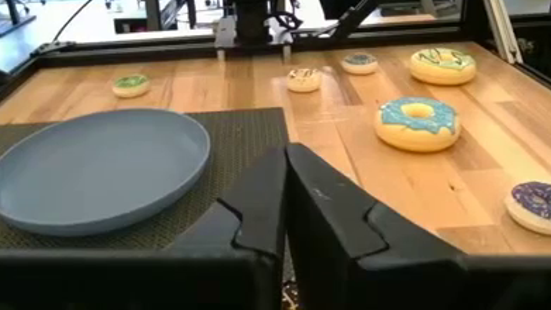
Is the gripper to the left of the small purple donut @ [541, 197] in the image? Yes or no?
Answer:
Yes
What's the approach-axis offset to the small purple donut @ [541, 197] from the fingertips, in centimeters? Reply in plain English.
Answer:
Moving straight along its axis, the tool tip reaches the level of the small purple donut @ [541, 197] after 20.0 centimeters.
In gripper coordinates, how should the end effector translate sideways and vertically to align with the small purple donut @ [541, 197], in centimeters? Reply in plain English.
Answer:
The alignment correction needed for the small purple donut @ [541, 197] in the gripper's own frame is 21.5 centimeters right and 14.2 centimeters down.
